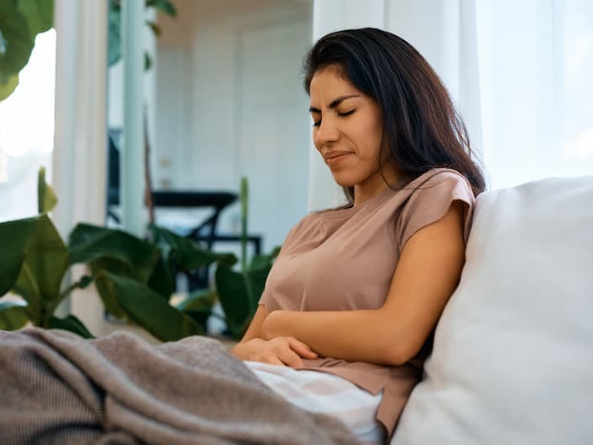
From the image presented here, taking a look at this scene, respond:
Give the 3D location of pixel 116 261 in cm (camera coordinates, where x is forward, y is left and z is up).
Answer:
(212, 54, -12)

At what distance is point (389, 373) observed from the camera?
97 centimetres

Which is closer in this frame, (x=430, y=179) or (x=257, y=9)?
(x=430, y=179)

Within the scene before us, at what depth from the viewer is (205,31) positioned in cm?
467

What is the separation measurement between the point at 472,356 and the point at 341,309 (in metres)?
0.26

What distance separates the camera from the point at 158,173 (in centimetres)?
556

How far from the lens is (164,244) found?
2254mm

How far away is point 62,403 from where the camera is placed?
2.39ft

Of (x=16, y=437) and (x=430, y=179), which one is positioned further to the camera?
(x=430, y=179)

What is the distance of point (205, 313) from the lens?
2173 mm

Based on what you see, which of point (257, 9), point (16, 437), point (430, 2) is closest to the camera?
point (16, 437)

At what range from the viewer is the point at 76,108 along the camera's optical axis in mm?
2212

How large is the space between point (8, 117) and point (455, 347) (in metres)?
3.46

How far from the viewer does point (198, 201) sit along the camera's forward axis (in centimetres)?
337

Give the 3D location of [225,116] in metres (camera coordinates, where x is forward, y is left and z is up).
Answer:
(4.57, 0.46, 0.69)

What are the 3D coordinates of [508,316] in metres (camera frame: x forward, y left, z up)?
(0.85, -0.26, -0.11)

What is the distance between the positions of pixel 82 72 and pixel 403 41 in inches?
52.6

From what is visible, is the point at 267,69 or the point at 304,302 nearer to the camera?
the point at 304,302

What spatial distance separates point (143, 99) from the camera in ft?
7.99

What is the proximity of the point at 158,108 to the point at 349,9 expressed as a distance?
427 centimetres

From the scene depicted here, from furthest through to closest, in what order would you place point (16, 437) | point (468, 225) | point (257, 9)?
point (257, 9) → point (468, 225) → point (16, 437)

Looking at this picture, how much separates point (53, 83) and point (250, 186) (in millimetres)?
1943

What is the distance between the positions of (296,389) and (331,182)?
30.6 inches
